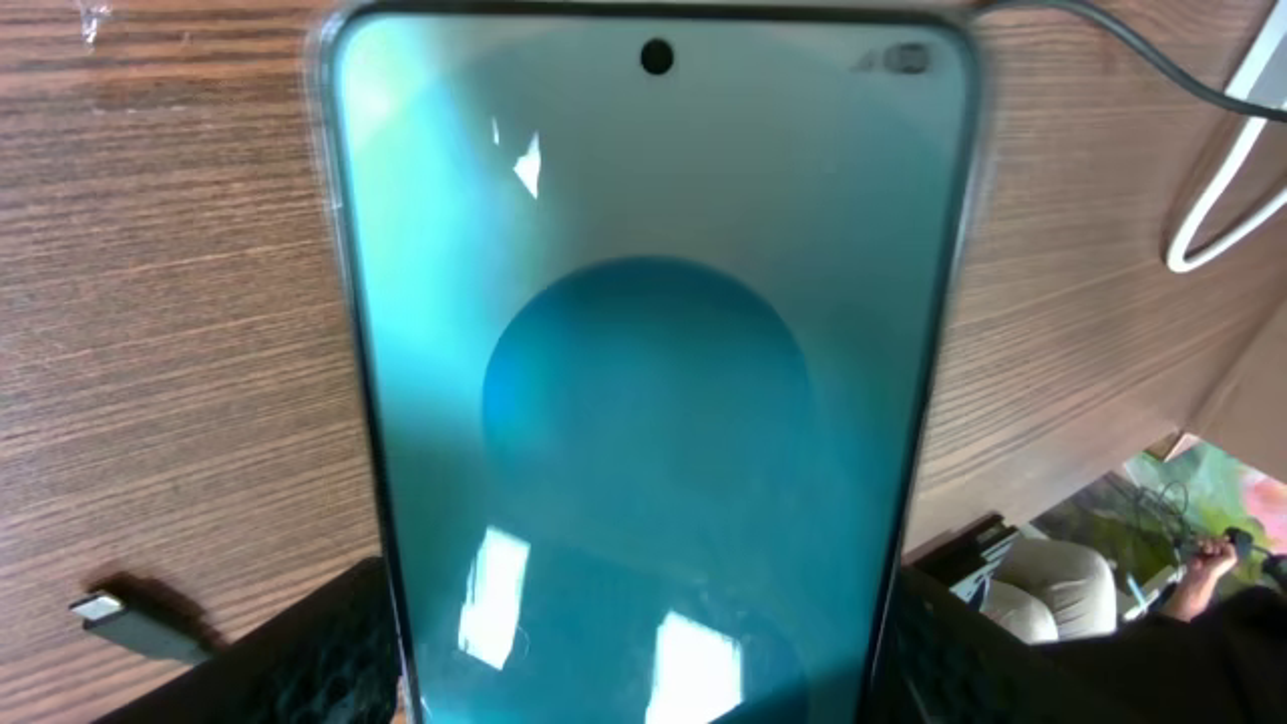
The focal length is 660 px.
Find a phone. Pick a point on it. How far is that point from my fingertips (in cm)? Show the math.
Where the fingertips would meet: pixel (637, 594), depth ~ 9.5 cm
Phone: pixel (650, 184), depth ~ 6.7 cm
Forward = object depth - fingertip depth = 6.7 - 9.5 = -2.8 cm
Right of the fingertips ~ 0.2 cm
Down from the fingertips ~ -5.2 cm
Distance = sqrt(forward**2 + right**2 + down**2) = sqrt((-2.8)**2 + 0.2**2 + (-5.2)**2) = 5.9 cm
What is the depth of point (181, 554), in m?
0.15
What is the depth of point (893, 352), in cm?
7.5
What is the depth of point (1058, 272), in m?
0.32
